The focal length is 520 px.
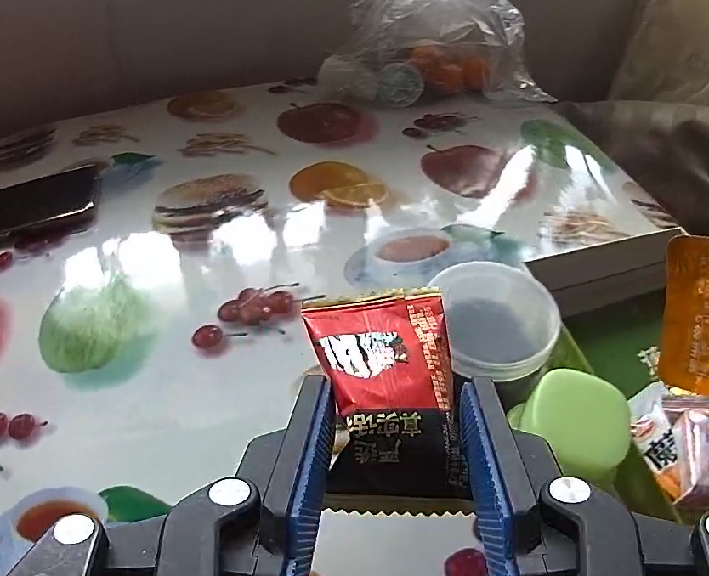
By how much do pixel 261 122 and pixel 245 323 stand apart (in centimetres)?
25.5

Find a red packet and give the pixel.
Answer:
(387,369)

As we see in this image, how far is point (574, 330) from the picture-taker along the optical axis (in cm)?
31.1

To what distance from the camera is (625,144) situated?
62.9 centimetres

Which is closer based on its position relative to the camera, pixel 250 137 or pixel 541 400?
pixel 541 400

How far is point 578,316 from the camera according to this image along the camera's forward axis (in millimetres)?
318

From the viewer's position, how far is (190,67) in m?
0.551

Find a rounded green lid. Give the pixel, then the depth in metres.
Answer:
(575,428), 0.198 metres

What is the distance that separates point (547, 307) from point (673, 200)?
0.502m

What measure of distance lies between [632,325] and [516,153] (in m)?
0.215

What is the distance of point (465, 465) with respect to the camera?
0.362 feet

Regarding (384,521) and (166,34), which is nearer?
(384,521)

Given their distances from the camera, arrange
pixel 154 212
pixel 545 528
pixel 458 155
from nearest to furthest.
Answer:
pixel 545 528
pixel 154 212
pixel 458 155

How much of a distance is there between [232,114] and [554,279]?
0.359 metres

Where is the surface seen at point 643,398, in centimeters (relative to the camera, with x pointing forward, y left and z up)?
(25.8, -16.1, -6.4)

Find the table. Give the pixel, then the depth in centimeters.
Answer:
[124,284], 34.1 centimeters

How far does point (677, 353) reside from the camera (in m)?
0.155

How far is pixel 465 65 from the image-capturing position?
1.652 feet

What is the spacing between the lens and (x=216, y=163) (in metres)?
0.443

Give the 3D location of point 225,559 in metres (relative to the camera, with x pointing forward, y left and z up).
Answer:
(0.072, 0.021, -0.042)
